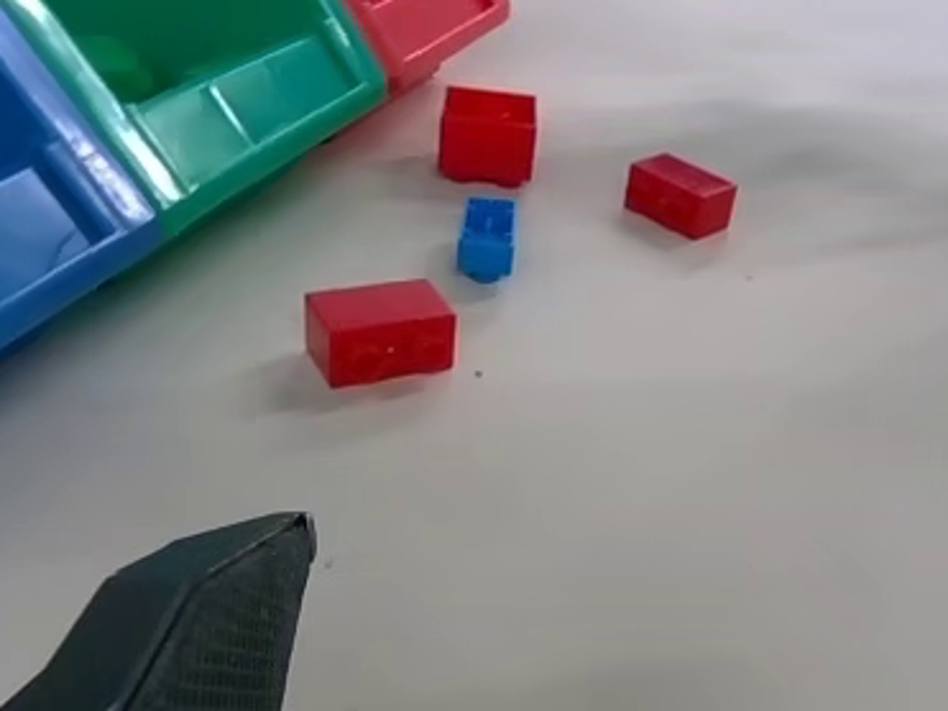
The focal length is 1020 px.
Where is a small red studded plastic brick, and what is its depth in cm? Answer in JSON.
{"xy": [489, 126], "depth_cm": 32.8}
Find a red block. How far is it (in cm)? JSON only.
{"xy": [392, 331], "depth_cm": 23.7}
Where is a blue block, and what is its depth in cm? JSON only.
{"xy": [489, 216], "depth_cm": 29.4}
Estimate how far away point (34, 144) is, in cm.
21.6
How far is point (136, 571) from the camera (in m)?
0.079
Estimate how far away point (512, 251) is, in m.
0.282
